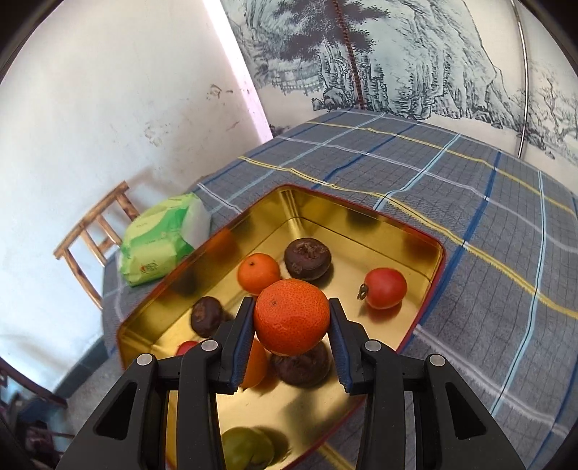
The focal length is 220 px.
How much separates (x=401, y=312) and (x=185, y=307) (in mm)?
204

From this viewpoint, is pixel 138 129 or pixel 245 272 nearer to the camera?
pixel 245 272

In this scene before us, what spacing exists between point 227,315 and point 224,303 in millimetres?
14

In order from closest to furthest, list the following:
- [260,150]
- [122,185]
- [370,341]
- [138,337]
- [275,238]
1. [370,341]
2. [138,337]
3. [275,238]
4. [260,150]
5. [122,185]

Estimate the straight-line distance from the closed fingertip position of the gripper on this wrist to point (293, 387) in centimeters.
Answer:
7.0

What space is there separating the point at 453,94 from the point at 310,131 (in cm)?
39.9

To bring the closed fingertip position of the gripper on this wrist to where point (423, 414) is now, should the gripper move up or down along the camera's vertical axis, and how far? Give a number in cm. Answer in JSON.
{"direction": "down", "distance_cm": 2.0}

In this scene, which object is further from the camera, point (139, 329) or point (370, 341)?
point (139, 329)

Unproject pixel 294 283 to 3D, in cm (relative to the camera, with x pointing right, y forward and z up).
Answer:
(0.3, 11.3, -2.0)

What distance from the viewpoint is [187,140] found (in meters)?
0.81

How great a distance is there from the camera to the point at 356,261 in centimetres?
20.1

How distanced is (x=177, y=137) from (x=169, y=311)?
2.807 feet

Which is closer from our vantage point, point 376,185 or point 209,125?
point 376,185

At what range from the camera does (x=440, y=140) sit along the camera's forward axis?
1.074 feet

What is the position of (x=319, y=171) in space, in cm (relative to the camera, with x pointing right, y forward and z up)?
(4.5, 32.7, 11.2)

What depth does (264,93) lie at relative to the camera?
0.79m

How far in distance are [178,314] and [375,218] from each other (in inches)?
8.27

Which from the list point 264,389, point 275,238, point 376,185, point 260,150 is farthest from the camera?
point 260,150

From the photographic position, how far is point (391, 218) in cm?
16.0

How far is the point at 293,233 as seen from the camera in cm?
24.9

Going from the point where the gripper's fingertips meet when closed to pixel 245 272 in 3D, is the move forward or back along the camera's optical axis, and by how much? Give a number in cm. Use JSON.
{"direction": "forward", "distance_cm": 6.0}

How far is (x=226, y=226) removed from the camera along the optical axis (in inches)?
8.12

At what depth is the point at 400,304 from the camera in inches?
6.30

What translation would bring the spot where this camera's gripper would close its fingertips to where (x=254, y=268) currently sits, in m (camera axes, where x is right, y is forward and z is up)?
(-0.031, 0.058, 0.016)

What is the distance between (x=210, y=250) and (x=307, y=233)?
104mm

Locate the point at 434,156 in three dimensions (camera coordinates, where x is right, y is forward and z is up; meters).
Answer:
(0.241, 0.293, 0.147)

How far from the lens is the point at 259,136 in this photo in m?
1.02
